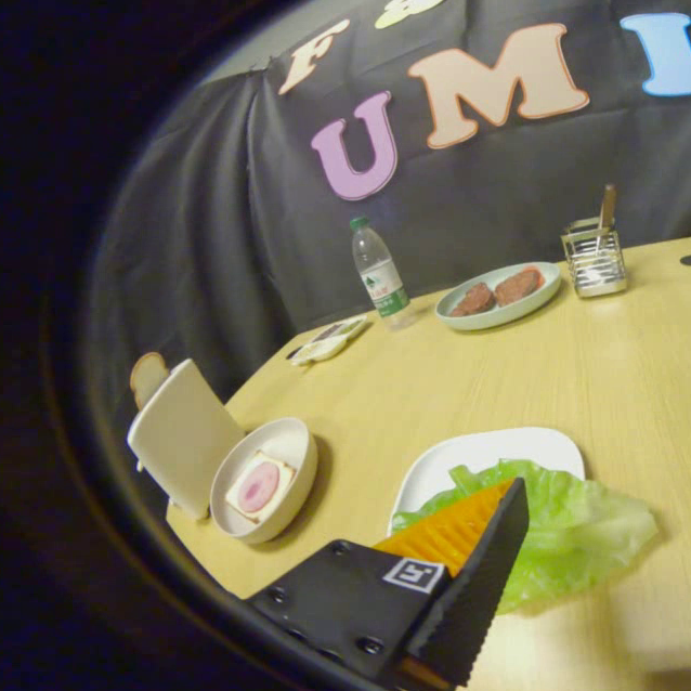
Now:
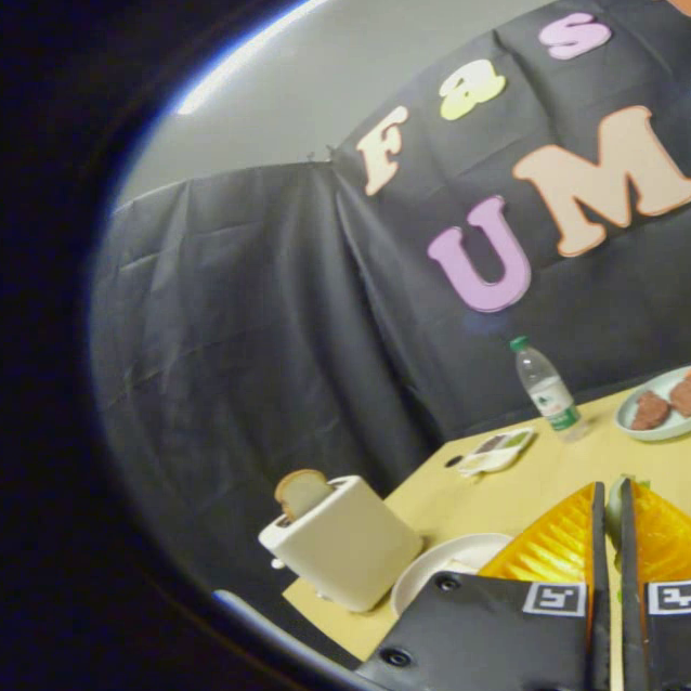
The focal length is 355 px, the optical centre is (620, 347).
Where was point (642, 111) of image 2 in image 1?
[559, 27]
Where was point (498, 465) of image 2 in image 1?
[326, 353]
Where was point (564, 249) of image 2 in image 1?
[433, 141]
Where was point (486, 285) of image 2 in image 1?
[355, 174]
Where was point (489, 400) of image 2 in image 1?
[340, 291]
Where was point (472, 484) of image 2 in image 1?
[301, 374]
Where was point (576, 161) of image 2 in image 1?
[472, 64]
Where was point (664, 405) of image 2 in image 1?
[488, 297]
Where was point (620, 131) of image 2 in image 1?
[528, 42]
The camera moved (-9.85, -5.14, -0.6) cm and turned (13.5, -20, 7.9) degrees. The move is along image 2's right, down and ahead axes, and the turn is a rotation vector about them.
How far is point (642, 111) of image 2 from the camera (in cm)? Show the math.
In image 1: (559, 27)
Lens distortion: too large to triangulate
Depth by eye ≈ 71.6 cm
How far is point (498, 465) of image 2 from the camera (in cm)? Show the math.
In image 1: (326, 353)
Lens distortion: too large to triangulate
Depth by eye ≈ 65.3 cm
